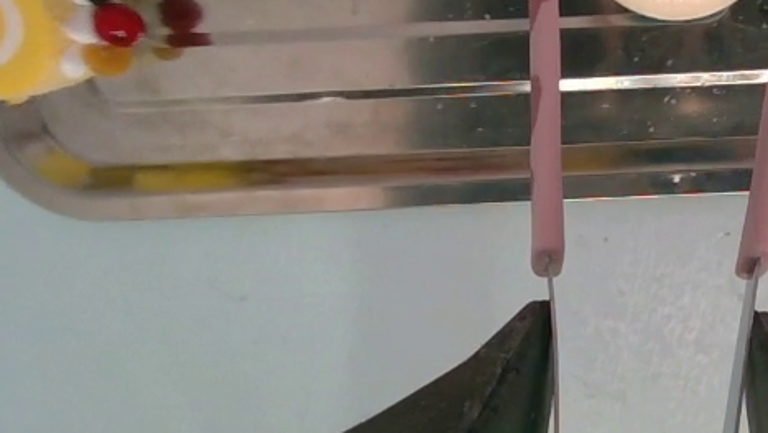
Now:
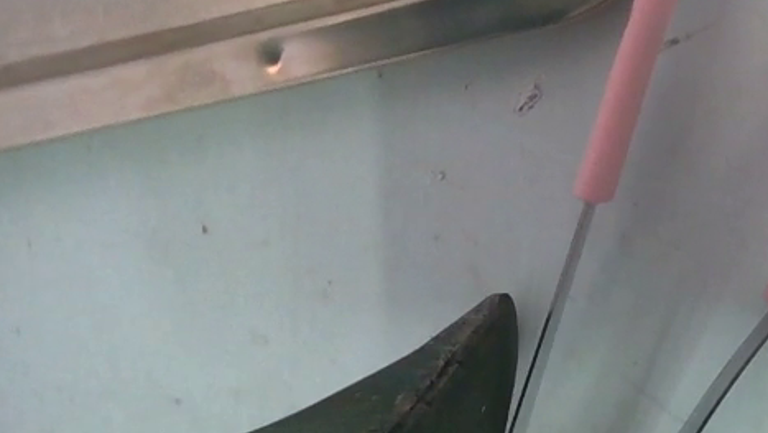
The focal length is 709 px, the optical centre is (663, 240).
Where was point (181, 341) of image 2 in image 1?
[584, 286]
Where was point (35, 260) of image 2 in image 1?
[521, 238]
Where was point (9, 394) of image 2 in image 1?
[498, 295]
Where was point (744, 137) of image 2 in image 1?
out of view
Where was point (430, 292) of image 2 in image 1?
[708, 285]
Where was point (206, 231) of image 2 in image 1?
[606, 239]
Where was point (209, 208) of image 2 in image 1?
[610, 229]
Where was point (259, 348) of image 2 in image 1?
[620, 296]
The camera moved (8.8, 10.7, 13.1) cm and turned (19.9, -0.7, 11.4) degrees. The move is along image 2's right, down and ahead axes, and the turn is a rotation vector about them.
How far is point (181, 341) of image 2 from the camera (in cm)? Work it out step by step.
In image 1: (584, 286)
Lens distortion: small
Without the rotation = (584, 286) rotated by (-19.9, 0.7, -11.4) degrees = (624, 564)
Disparity in x = 624 - 181 = 443 px
Pixels from centre = 624 - 663 = -39 px
Depth = (focal length * move right - pixels from centre * move ahead) / disparity = (709 * 8.8 - (-39) * 13.1) / 443 = (6239.2 - (-510.9)) / 443 = 6750.1 / 443 = 15.2 cm
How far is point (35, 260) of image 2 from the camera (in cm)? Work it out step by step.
In image 1: (521, 238)
Lens distortion: too large to triangulate
Depth: about 14.8 cm
